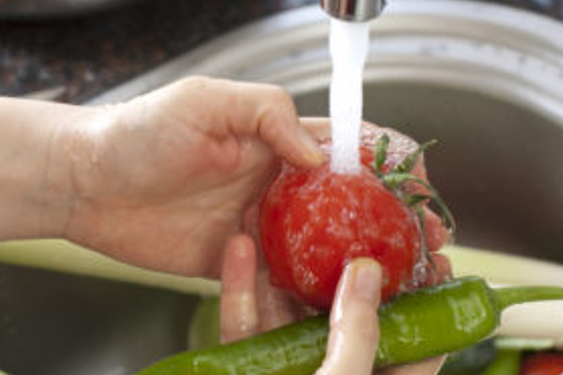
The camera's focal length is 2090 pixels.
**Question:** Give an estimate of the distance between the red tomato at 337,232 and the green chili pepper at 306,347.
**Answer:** 2.2 in

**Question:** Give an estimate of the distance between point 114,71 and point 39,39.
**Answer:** 2.4 in

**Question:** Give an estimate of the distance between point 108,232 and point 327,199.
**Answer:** 4.7 in

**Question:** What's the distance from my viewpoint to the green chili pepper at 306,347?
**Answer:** 36.0 in

